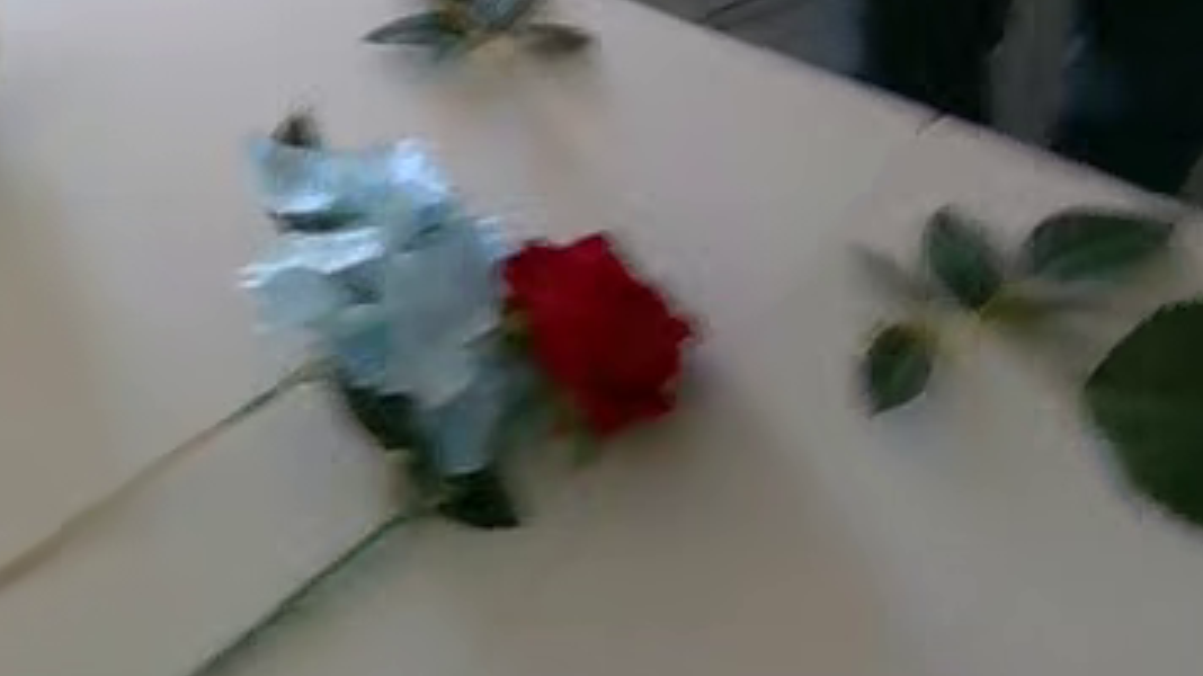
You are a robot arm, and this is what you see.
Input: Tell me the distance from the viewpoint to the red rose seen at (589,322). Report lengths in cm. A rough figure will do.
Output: 53
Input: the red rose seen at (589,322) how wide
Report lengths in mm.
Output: 56
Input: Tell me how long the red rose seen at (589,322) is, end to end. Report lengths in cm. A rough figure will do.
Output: 9
